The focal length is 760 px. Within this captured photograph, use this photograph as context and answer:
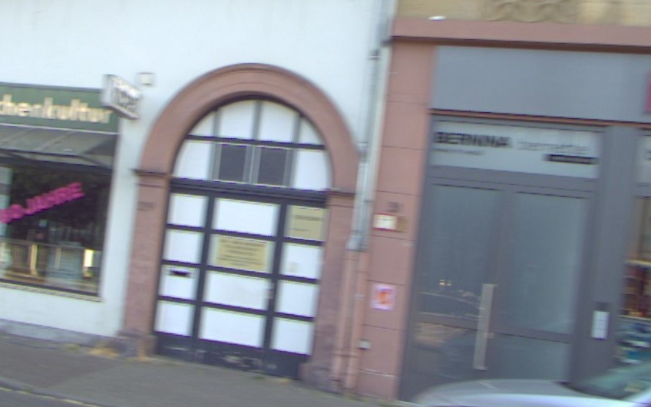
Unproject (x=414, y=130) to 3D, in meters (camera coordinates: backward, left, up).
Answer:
(-9.81, -1.09, 0.87)

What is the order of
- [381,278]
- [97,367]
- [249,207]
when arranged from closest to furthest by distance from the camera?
[97,367], [381,278], [249,207]

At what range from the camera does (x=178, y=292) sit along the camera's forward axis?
34.1 ft

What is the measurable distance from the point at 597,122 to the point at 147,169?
5747mm

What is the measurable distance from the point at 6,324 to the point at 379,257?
18.1 ft

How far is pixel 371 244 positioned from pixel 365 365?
4.86ft

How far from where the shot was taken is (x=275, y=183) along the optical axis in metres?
10.3

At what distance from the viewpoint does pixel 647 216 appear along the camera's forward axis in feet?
41.2

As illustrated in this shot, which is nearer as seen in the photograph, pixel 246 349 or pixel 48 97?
pixel 246 349

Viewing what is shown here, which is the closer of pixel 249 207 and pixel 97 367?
pixel 97 367

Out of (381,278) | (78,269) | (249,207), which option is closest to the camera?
(381,278)

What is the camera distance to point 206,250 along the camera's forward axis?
10.4 metres

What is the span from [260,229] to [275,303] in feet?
3.29

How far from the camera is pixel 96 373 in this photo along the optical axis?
8.78m

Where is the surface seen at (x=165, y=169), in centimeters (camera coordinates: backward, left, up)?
(-1038, 223, 46)

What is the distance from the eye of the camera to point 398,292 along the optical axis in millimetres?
9669

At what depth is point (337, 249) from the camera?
9816 millimetres

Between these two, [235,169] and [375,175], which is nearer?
[375,175]

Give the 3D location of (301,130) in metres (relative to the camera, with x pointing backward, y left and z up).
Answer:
(-10.31, 0.35, 0.93)

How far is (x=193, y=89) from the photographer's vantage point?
10.4m

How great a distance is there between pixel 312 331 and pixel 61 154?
398 centimetres

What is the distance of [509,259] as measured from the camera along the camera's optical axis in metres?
9.55

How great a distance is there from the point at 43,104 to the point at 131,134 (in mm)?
1489
